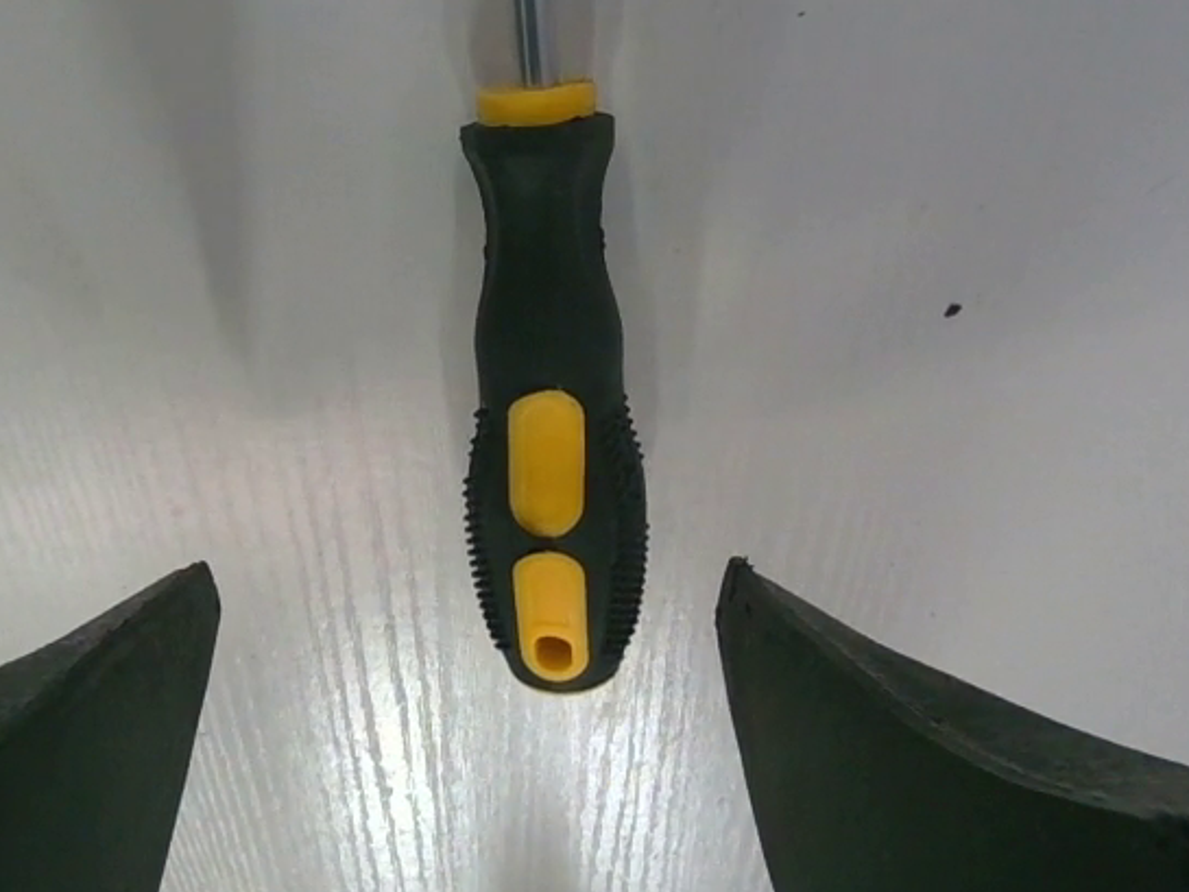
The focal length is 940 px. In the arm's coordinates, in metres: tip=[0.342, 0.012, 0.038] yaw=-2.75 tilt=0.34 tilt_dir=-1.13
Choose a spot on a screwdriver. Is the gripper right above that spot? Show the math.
Screwdriver: at (550, 389)
Where the gripper would land: (465, 552)
Offset right in the picture ≈ 0.012 m
Offset up in the picture ≈ 0.032 m
Picture right, in the arm's axes = (cos(yaw), sin(yaw)) = (cos(-2.75), sin(-2.75)) = (-0.924, -0.382)
Picture up, in the arm's axes = (-sin(yaw), cos(yaw)) = (0.382, -0.924)
Move = offset right × picture right + offset up × picture up = 0.012 × (-0.924, -0.382) + 0.032 × (0.382, -0.924) = (0.001, -0.034) m
Goal = tip + move = (0.342, 0.012) + (0.001, -0.034) = (0.343, -0.022) m
Distance to move = √(0.001² + (-0.034)²) = 0.034 m
Lined up (within 0.02 m)? 0.034 ≥ 0.02, so no
